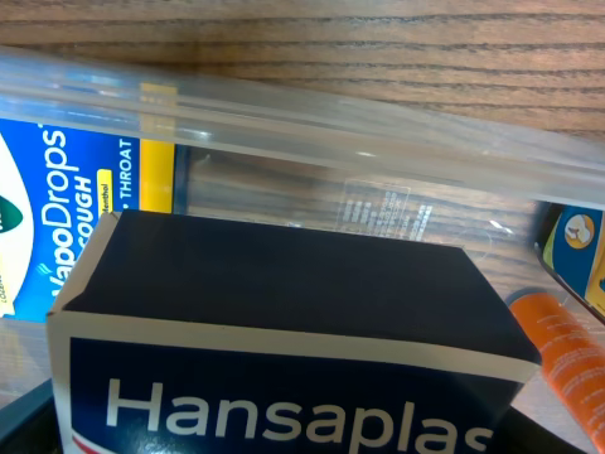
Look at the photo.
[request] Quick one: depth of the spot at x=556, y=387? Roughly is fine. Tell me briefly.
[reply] 19 cm from the camera.
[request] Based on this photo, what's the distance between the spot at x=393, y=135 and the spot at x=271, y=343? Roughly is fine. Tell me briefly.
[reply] About 14 cm.
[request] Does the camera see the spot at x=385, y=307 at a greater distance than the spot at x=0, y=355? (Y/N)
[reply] N.
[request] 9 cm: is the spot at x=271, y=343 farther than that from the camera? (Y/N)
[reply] N.
